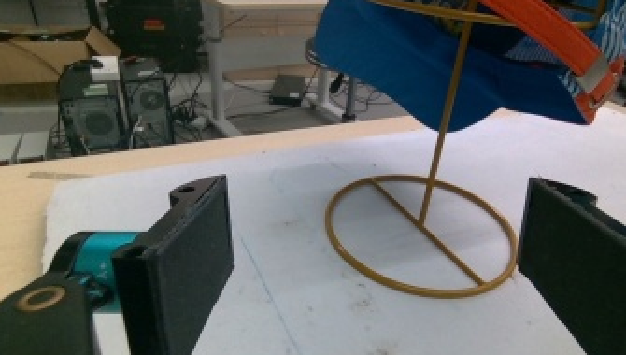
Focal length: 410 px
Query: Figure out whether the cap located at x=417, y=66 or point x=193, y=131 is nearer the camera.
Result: The cap located at x=417, y=66.
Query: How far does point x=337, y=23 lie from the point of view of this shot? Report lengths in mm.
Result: 346 mm.
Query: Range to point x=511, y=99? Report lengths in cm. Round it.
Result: 29 cm.
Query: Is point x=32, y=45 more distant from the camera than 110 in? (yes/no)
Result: No.
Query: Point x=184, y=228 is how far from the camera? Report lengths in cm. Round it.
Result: 8 cm.
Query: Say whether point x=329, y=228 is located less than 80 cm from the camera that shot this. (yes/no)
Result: Yes.
